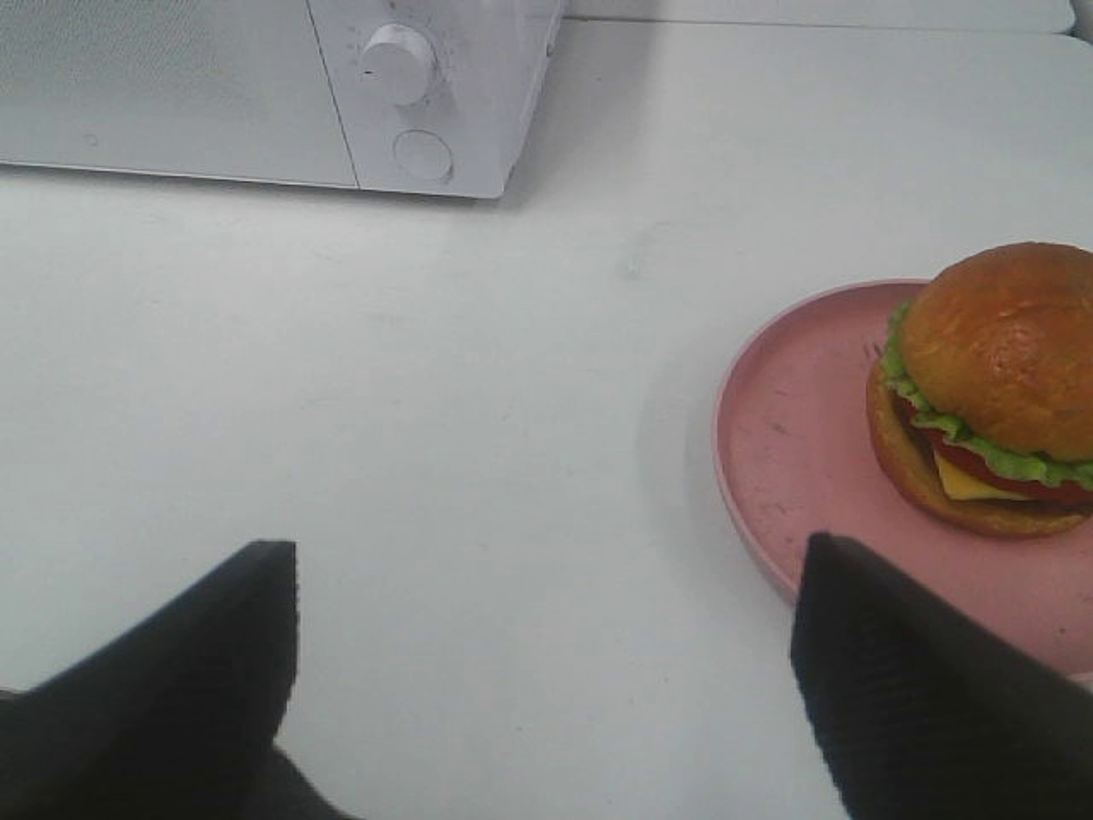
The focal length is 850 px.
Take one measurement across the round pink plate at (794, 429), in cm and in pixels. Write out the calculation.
True size ~ 16.2 cm
Edges: (766, 330), (991, 628)
Apparent size = sqrt((991 - 766)**2 + (628 - 330)**2) = 373 px
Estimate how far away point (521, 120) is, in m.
0.55
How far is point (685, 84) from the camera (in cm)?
62.8
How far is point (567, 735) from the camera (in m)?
0.34
